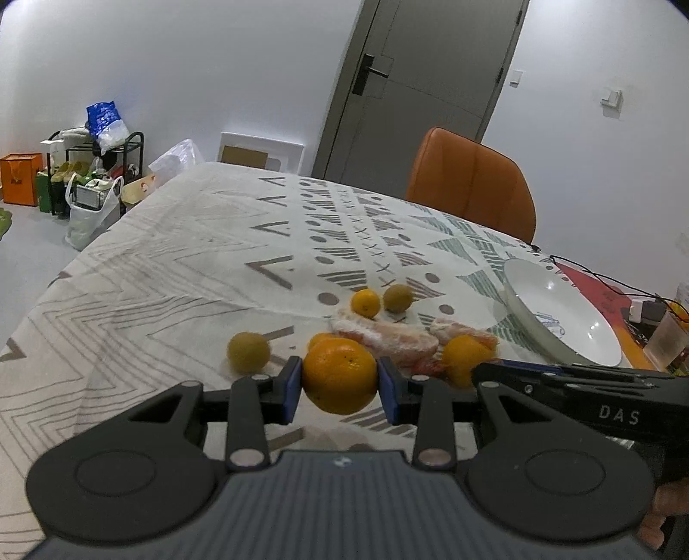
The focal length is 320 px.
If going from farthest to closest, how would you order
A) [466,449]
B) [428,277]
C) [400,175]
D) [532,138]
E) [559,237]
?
[400,175] > [532,138] > [559,237] > [428,277] > [466,449]

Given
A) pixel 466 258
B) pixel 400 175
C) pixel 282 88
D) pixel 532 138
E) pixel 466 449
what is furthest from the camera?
pixel 400 175

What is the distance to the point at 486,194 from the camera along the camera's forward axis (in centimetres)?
84.2

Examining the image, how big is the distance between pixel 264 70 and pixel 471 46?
1116 mm

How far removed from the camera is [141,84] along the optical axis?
1208 mm

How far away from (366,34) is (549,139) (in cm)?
101.2

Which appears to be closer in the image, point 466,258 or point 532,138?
point 466,258

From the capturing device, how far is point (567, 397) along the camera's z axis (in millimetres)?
108

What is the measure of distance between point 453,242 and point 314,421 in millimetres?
365

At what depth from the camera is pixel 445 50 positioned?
129.0 centimetres

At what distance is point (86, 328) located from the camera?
164mm

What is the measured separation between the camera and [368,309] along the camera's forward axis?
0.255 meters

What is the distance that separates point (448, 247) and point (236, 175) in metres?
0.331

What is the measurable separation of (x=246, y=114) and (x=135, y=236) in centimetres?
146.9

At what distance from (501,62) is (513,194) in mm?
1178

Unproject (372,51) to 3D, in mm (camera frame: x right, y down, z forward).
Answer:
(157, -1191, 1286)

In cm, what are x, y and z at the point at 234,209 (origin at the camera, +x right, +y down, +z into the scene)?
(-12.7, -9.3, 35.7)

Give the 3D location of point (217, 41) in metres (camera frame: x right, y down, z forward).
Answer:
(-0.619, -1.233, 1.158)

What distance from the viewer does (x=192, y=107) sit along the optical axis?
1352 millimetres

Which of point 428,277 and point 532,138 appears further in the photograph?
point 532,138

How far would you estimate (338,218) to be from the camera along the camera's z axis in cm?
41.1

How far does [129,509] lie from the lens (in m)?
0.037

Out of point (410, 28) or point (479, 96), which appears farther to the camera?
point (479, 96)
